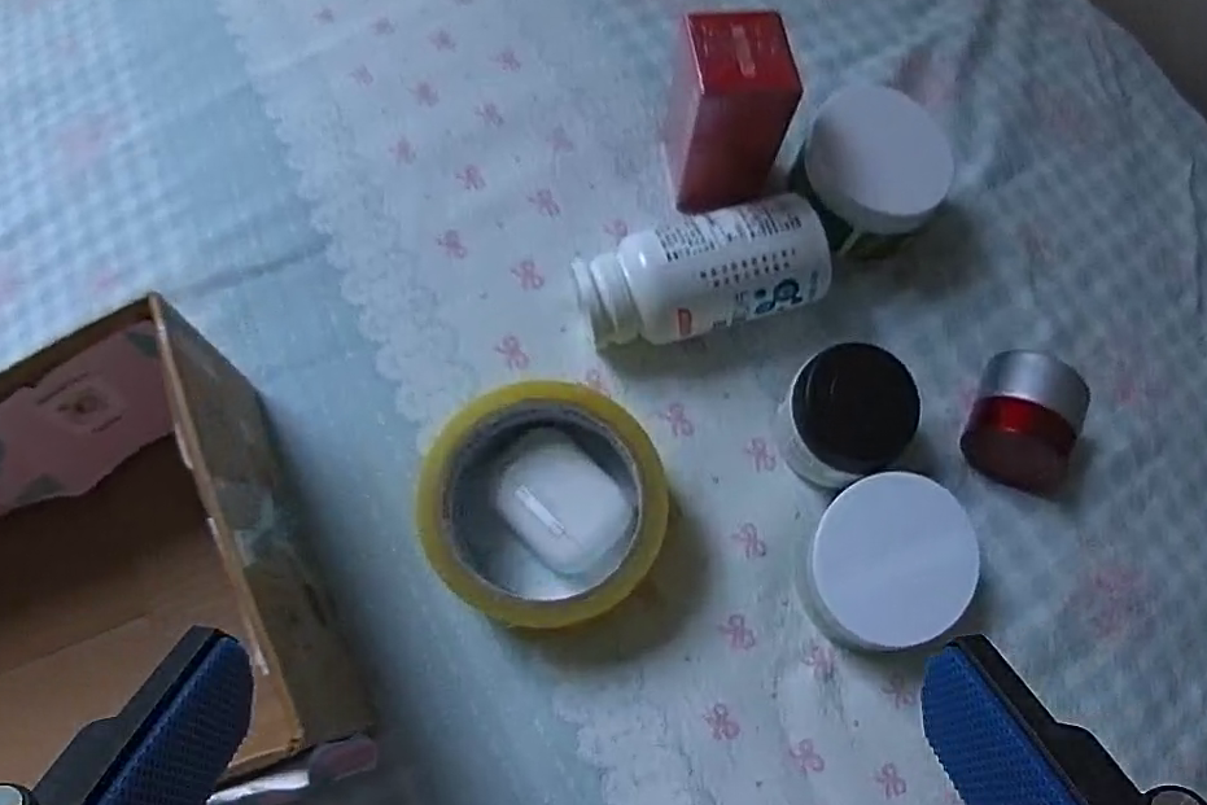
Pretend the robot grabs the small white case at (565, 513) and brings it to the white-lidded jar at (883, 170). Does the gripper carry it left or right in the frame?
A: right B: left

A: right

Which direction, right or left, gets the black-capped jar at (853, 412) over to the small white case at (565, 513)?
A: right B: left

B: left

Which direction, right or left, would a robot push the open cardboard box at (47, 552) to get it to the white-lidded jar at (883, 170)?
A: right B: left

A: right

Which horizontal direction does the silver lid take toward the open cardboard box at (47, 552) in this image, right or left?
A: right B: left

B: left

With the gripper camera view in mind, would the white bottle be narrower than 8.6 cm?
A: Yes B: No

A: Yes

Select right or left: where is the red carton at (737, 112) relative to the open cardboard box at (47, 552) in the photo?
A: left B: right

B: right

